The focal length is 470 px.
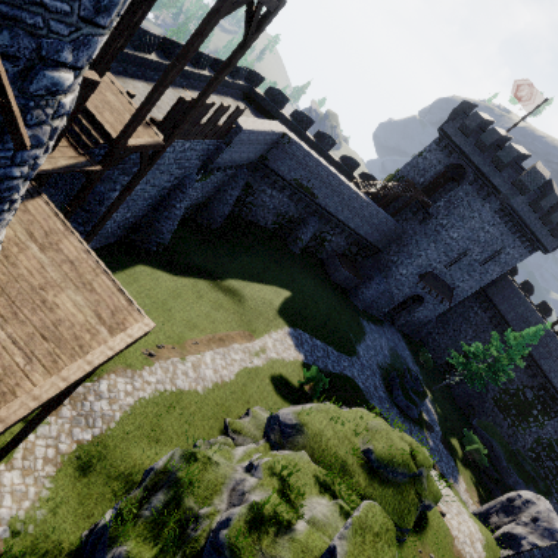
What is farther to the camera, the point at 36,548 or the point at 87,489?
the point at 87,489

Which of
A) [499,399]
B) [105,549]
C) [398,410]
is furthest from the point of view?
[499,399]

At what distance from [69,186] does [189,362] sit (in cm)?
897

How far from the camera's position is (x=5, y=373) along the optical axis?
7.46 meters

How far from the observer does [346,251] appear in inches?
1746

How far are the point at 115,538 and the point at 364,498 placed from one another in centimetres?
849

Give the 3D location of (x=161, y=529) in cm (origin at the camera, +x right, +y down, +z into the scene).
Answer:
(-286, 604, 1078)

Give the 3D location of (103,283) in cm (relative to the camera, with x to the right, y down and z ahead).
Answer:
(-419, 11, 1079)

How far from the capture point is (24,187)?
23.7ft

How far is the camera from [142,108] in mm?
13816

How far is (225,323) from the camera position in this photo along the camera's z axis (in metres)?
26.6

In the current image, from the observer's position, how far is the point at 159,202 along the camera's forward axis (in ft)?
86.3

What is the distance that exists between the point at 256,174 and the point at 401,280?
17.0m

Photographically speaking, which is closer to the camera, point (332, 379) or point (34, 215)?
point (34, 215)

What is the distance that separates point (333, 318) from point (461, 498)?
15.2m

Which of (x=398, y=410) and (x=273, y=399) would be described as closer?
(x=273, y=399)

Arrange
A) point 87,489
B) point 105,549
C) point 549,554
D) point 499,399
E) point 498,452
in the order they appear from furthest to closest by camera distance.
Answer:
1. point 499,399
2. point 498,452
3. point 549,554
4. point 87,489
5. point 105,549

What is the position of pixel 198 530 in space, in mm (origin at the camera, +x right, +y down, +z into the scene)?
(-1972, 6075, 10877)

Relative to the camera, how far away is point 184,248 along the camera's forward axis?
30776 mm

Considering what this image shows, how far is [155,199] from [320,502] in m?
18.4

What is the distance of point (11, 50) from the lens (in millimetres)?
5033

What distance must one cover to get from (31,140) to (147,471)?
9.38 m

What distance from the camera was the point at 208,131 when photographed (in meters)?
22.9
